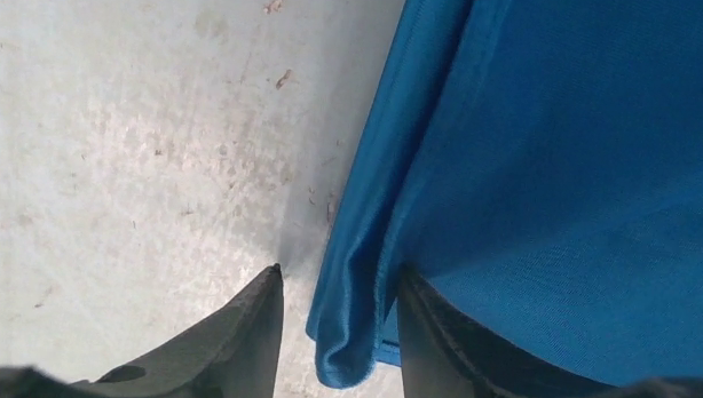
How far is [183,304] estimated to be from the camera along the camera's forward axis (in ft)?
0.541

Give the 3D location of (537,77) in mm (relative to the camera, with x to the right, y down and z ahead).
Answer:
(44, -29, 118)

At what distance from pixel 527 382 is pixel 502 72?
0.247 feet

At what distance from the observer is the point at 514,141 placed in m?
0.125

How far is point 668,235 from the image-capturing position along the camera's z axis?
13.7 cm

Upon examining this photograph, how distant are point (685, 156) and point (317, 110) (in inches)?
3.65

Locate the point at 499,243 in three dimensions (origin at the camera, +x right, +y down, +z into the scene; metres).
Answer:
(0.042, 0.013, 0.139)

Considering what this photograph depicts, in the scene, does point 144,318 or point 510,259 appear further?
point 144,318

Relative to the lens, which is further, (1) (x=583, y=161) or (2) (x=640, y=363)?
(2) (x=640, y=363)

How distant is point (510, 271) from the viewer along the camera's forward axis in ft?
0.477

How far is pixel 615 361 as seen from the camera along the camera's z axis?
164 millimetres

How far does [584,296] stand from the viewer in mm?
150

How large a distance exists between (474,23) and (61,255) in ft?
0.469

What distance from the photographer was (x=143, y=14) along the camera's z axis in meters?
0.120

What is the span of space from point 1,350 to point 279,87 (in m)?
0.156

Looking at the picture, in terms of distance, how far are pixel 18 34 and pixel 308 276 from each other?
0.102 m

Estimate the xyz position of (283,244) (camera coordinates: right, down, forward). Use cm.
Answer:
(-2.1, 1.4, 15.0)

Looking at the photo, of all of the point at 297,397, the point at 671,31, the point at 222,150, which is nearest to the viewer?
the point at 671,31

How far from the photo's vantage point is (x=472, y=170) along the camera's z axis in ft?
0.426

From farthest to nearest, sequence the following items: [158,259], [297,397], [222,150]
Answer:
[297,397], [158,259], [222,150]

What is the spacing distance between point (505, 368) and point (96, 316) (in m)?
0.149

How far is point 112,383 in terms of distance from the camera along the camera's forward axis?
0.066 m

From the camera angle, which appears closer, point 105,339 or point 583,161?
point 583,161
